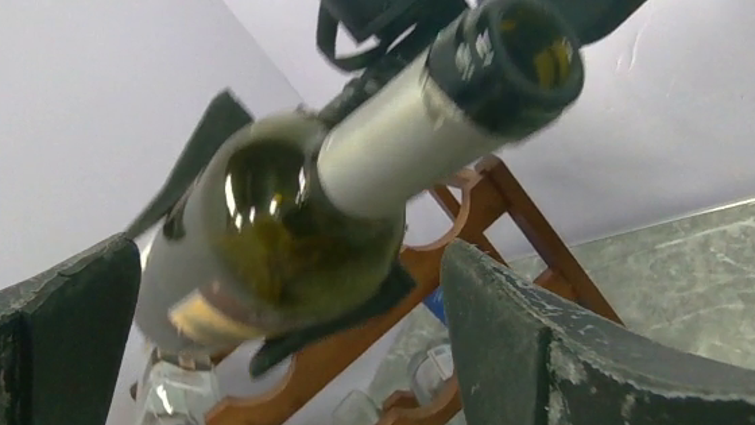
Euclidean distance to the wine rack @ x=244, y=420 from fingertips ... 14.5 inches
end effector approach offset of the wine bottle @ x=277, y=244 ... 0.7 inches
lateral correction for the wine bottle @ x=277, y=244 ... 0.2 inches to the left
